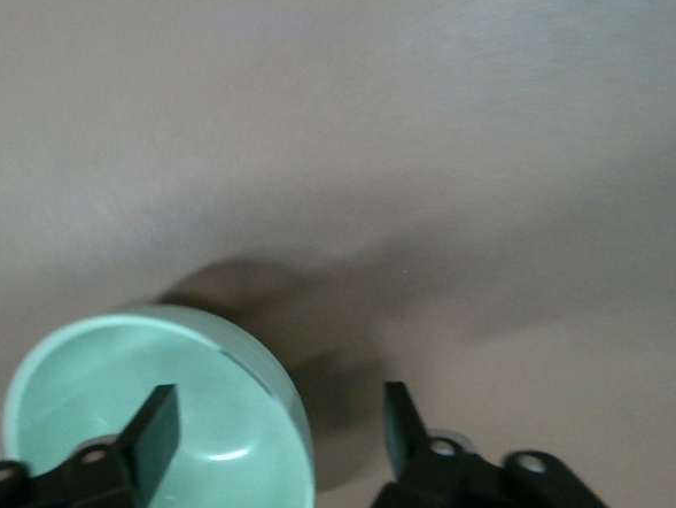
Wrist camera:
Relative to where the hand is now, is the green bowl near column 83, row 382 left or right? left
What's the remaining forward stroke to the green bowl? 28 millimeters
